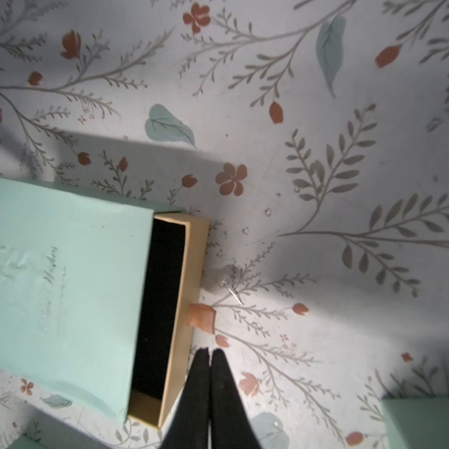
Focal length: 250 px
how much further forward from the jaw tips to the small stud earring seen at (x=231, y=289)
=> ~4.1 centimeters
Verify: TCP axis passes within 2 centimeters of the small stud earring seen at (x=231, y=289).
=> yep
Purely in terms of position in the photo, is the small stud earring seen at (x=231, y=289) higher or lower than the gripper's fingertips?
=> higher
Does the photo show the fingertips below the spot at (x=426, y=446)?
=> nope
